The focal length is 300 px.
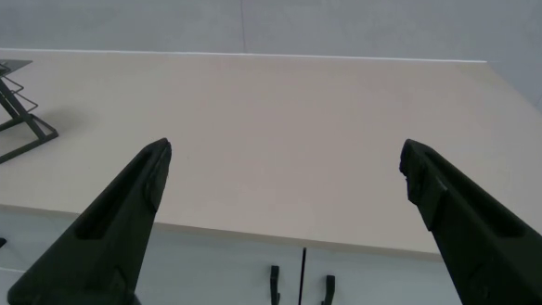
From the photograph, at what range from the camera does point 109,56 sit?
782 millimetres

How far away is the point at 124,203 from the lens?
3.35 inches

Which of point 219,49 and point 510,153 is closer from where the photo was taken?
point 510,153

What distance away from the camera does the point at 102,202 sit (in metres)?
0.083

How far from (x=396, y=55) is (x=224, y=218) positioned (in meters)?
0.594

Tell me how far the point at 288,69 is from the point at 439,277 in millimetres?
492

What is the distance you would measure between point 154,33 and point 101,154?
0.445 meters

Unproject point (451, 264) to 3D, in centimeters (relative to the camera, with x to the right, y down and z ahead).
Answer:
(5.3, 3.3, 9.0)

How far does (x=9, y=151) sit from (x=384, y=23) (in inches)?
29.77

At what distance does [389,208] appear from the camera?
1.225 feet

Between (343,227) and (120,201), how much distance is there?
0.306 meters

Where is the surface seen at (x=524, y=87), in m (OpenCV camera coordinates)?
(0.609, -0.156, 0.733)

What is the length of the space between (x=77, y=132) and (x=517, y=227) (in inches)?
23.17

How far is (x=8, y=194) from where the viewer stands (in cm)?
40.4

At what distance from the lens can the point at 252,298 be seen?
487 mm

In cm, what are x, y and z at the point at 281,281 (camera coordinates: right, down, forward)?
(1.4, 18.5, 43.1)

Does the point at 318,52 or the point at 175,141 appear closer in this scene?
the point at 175,141

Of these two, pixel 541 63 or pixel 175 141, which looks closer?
pixel 175 141

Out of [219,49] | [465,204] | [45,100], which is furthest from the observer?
[219,49]

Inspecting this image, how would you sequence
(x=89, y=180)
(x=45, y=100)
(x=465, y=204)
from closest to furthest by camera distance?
(x=465, y=204), (x=89, y=180), (x=45, y=100)

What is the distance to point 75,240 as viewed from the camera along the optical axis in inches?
2.83

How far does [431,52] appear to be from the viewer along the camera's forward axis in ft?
2.329

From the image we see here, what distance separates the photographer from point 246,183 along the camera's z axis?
40.9cm
